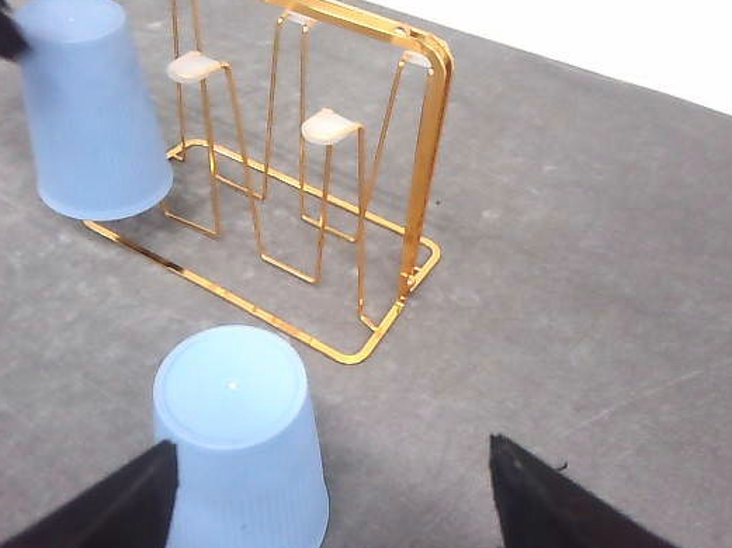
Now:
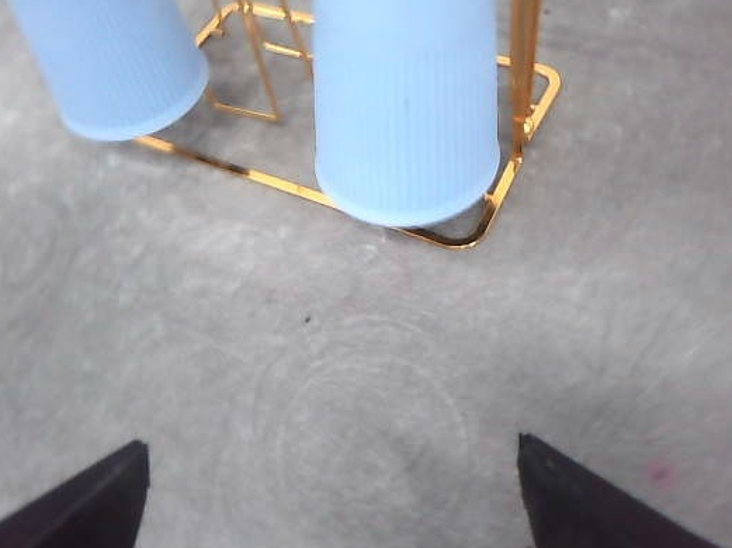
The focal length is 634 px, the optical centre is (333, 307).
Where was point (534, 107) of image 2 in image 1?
[418, 269]
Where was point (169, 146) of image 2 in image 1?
[116, 237]
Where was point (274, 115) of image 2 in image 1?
[215, 231]
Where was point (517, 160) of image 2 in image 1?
[400, 305]
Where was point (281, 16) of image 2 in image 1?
[237, 158]
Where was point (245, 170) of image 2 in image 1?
[181, 269]
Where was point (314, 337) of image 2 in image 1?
hidden
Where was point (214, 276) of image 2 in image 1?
[136, 349]
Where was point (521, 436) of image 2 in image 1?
[369, 517]
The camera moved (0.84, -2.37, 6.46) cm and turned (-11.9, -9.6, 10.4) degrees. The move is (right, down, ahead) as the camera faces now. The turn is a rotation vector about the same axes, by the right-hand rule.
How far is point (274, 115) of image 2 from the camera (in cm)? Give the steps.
Match in image 1: (215, 231)
Lens distortion: small
Without the rotation = (215, 231) rotated by (11.9, 9.6, -10.4) degrees = (295, 109)
Parallax in x = 295 − 274 = 21 px
Pixels from centre = 295 − 333 = -38 px
Depth = (focal length × move right − pixels from centre × move ahead) / parallax = (634 × 0.84 − (-38) × 6.46) / 21 = (532.56 − (-245.48)) / 21 = 778.04 / 21 = 37.0 cm
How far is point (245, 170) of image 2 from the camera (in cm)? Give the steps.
Match in image 1: (181, 269)
Lens distortion: small
Without the rotation = (181, 269) rotated by (11.9, 9.6, -10.4) degrees = (271, 156)
Parallax in x = 271 − 245 = 26 px
Pixels from centre = 271 − 333 = -62 px
Depth = (focal length × move right − pixels from centre × move ahead) / parallax = (634 × 0.84 − (-62) × 6.46) / 26 = (532.56 − (-400.52)) / 26 = 933.08 / 26 = 35.9 cm
